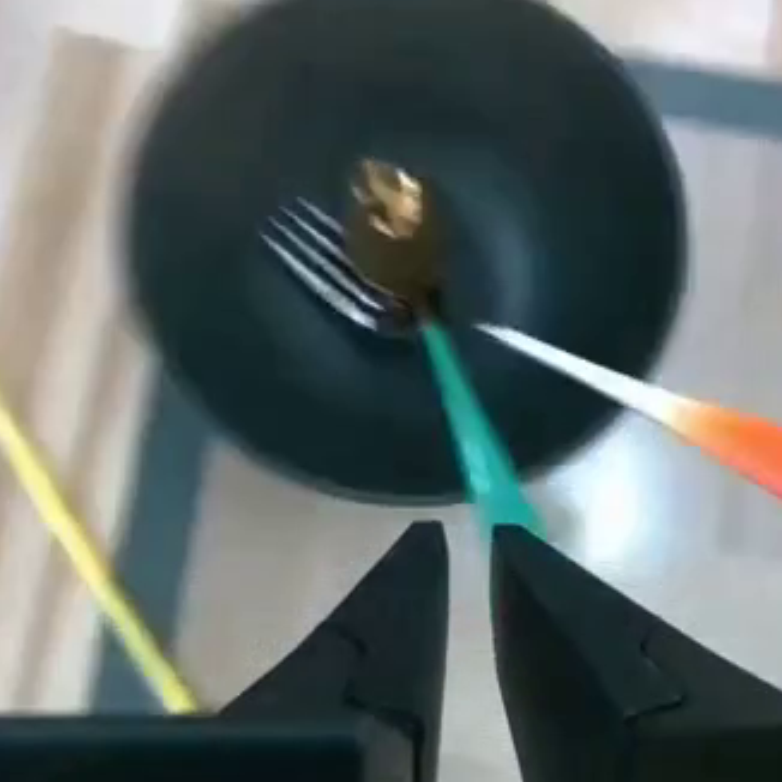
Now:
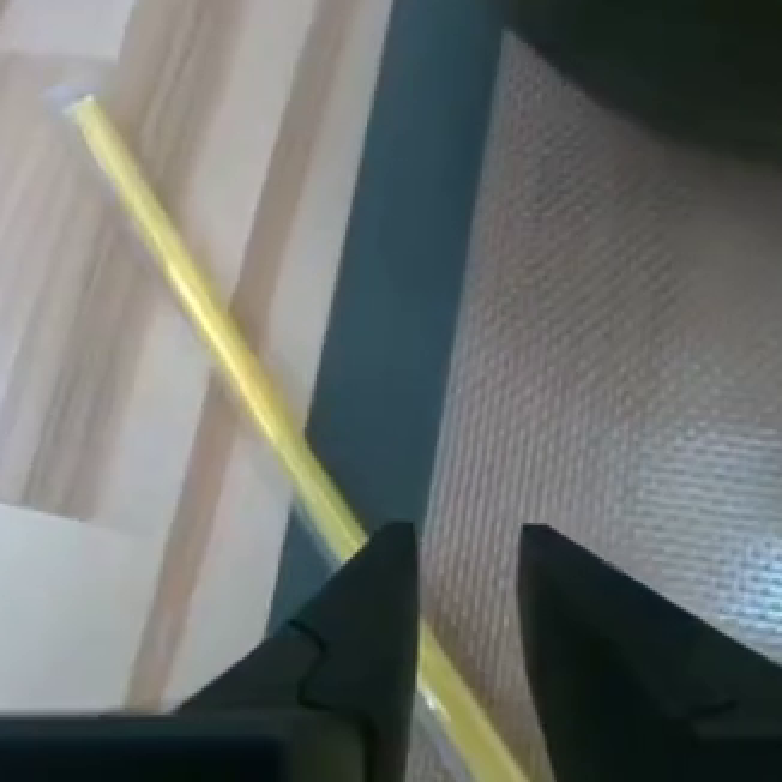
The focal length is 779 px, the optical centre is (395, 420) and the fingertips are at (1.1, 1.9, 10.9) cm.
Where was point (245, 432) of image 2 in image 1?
[73, 571]
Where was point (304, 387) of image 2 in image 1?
[109, 549]
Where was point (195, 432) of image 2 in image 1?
[42, 571]
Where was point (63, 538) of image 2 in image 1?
out of view
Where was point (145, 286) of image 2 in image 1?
[7, 471]
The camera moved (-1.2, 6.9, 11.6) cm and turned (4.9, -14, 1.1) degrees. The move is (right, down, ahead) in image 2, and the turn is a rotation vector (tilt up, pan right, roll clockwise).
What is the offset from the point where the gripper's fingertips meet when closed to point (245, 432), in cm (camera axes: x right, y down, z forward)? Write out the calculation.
Same point in image 1: (73, 571)
Lens distortion: small
Corrected for the turn = (73, 571) rotated by (-4.9, 14, -1.1) degrees = (279, 633)
Disparity in y = 633 − 432 = 201 px
Pixels from centre = 633 − 420 = 213 px
Depth = (focal length × move down − pixels from centre × move ahead) / disparity = (779 × 6.9 − 213 × 11.6) / 201 = (5375.1 − 2470.8) / 201 = 2904.3 / 201 = 14.4 cm
Right of the camera = (x − centre x) × depth / focal length = (245 − 395) × 14.4 / 779 = -2.8 cm
Down from the camera = (y − centre y) × depth / focal length = (432 − 420) × 14.4 / 779 = 0.2 cm
From the fingertips = (right, down, depth) − fingertips = (-2.8, 0.2, 14.4) − (1.1, 1.9, 10.9) = (-3.9, -1.7, 3.5) cm
Would the fingertips close on that exact spot? no
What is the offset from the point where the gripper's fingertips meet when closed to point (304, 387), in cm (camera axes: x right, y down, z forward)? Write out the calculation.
Same point in image 1: (109, 549)
Lens distortion: small
Corrected for the turn = (109, 549) rotated by (-4.9, 14, -1.1) degrees = (311, 613)
Disparity in y = 613 − 387 = 226 px
Pixels from centre = 613 − 420 = 193 px
Depth = (focal length × move down − pixels from centre × move ahead) / disparity = (779 × 6.9 − 193 × 11.6) / 226 = (5375.1 − 2238.8) / 226 = 3136.3 / 226 = 13.9 cm
Right of the camera = (x − centre x) × depth / focal length = (304 − 395) × 13.9 / 779 = -1.6 cm
Down from the camera = (y − centre y) × depth / focal length = (387 − 420) × 13.9 / 779 = -0.6 cm
From the fingertips = (right, down, depth) − fingertips = (-1.6, -0.6, 13.9) − (1.1, 1.9, 10.9) = (-2.7, -2.5, 3.0) cm
Would the fingertips close on that exact spot? no
